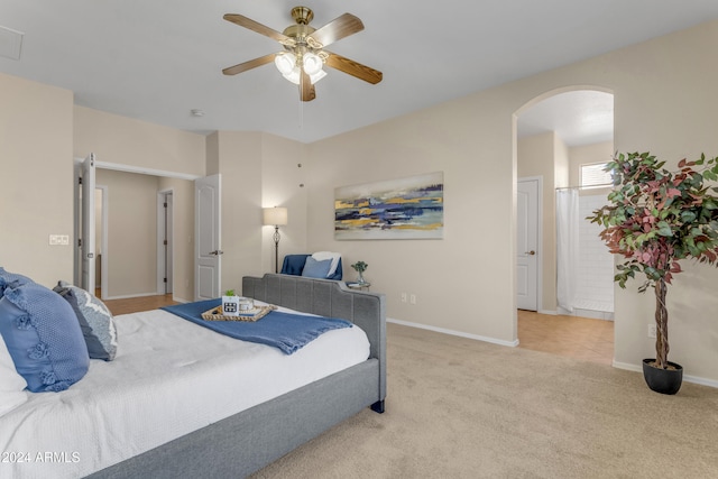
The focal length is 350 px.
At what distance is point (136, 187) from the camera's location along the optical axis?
670 centimetres

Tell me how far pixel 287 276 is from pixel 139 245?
522 cm

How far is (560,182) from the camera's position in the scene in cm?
538

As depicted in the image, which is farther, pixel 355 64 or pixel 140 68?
pixel 140 68

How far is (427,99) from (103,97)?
3.62m

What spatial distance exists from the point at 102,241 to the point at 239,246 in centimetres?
305

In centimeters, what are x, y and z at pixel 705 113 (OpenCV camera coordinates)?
(260, -95, 265)

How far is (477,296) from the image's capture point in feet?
12.8

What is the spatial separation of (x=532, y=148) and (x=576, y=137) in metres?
0.61

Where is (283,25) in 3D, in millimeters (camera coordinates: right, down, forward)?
(-565, -1598, 2625)

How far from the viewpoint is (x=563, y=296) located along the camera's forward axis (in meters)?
5.14

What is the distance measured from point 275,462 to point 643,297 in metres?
3.07

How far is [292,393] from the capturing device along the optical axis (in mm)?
1703

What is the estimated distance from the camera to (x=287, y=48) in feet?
7.94

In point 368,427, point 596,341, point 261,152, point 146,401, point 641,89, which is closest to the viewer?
point 146,401

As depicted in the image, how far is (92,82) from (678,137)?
5295 millimetres

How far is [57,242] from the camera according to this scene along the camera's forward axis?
3.62 meters

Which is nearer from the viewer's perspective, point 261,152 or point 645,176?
point 645,176

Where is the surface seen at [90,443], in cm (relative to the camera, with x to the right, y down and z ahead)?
(-88, 67, 115)

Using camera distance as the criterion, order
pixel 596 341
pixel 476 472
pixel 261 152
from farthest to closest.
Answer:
pixel 261 152
pixel 596 341
pixel 476 472

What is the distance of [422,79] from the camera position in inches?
138

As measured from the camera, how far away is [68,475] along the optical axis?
110cm

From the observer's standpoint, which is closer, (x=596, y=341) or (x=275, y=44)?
(x=275, y=44)
